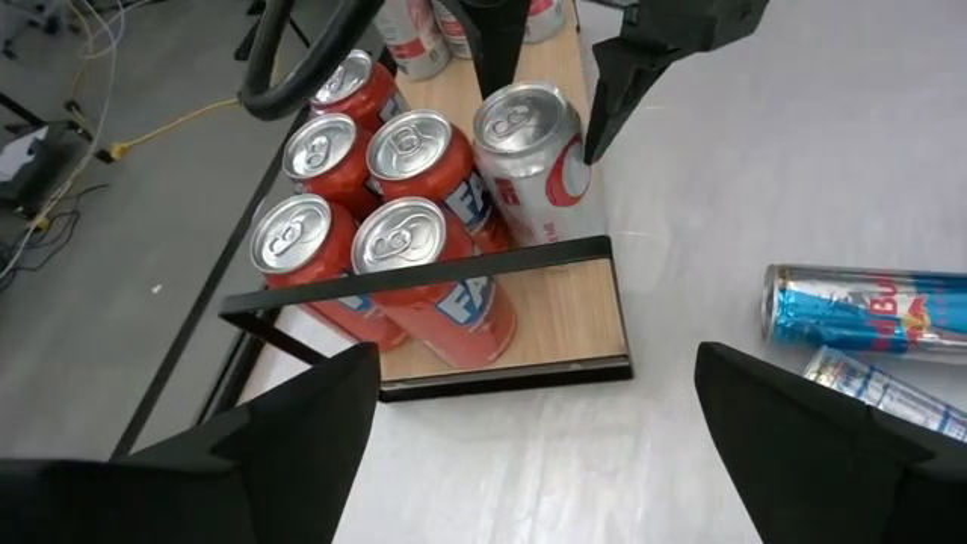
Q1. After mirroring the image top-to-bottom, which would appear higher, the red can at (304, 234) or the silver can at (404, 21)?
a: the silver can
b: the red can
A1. b

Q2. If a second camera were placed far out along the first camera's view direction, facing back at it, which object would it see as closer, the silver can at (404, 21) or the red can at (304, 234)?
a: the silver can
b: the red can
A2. a

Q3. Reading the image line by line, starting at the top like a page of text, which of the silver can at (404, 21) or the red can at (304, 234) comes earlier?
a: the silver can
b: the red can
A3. a

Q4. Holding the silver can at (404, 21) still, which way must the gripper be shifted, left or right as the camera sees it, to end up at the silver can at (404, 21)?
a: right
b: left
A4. b

